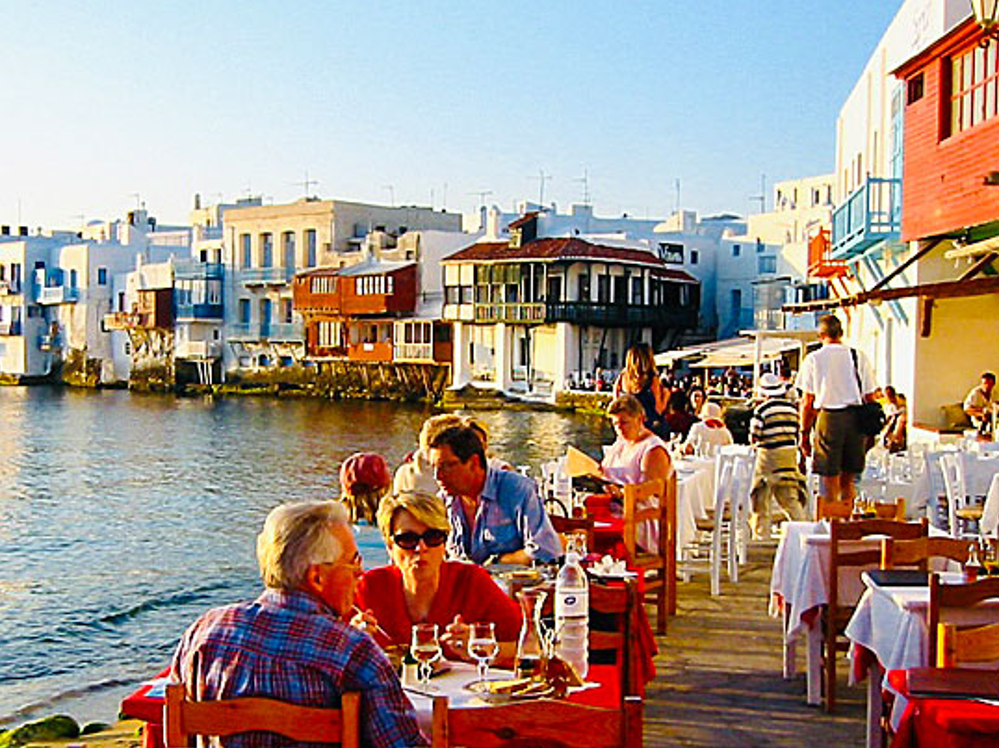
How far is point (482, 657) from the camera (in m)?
4.785
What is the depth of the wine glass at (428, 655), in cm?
476.6
